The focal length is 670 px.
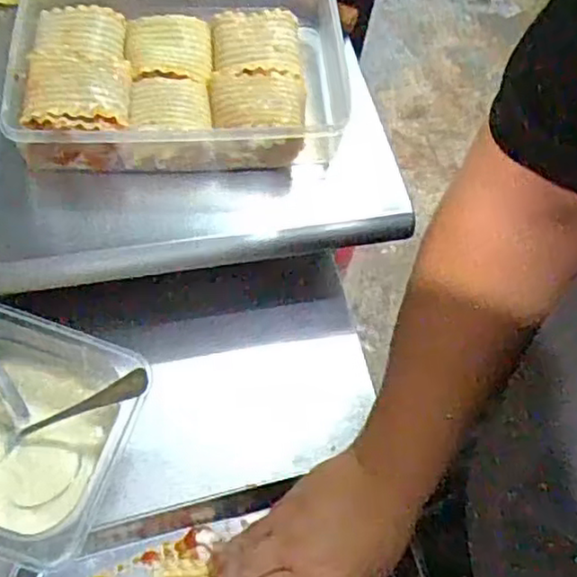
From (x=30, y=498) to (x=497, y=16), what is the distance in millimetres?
1839

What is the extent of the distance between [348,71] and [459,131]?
3.833 feet

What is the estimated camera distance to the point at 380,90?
5.921ft

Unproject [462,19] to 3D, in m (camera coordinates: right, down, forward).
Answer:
(0.502, -0.779, 1.903)

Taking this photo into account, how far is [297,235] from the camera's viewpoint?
22.69 inches

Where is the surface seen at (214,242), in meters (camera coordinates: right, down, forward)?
(-0.062, -0.039, 0.556)

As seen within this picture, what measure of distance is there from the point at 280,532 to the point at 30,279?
0.273 m

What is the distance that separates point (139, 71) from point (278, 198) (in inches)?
6.50

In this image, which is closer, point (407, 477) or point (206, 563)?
point (407, 477)

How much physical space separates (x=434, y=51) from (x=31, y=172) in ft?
5.090

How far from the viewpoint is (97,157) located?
545 millimetres

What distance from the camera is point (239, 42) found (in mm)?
593

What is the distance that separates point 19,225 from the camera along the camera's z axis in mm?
539

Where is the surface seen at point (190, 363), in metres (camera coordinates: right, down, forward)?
(-0.090, 0.067, 0.610)

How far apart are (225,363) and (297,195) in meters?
0.168

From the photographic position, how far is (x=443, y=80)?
1800 millimetres

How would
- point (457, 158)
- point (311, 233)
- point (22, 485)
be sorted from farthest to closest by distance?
point (457, 158) > point (311, 233) > point (22, 485)

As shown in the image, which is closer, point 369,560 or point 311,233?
point 369,560

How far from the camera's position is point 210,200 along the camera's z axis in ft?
1.883

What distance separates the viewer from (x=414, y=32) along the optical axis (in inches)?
74.16

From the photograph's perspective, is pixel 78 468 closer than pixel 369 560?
No

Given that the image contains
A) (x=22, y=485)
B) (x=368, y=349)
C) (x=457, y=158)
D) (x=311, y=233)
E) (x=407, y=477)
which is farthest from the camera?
(x=457, y=158)

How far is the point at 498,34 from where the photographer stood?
1853 millimetres
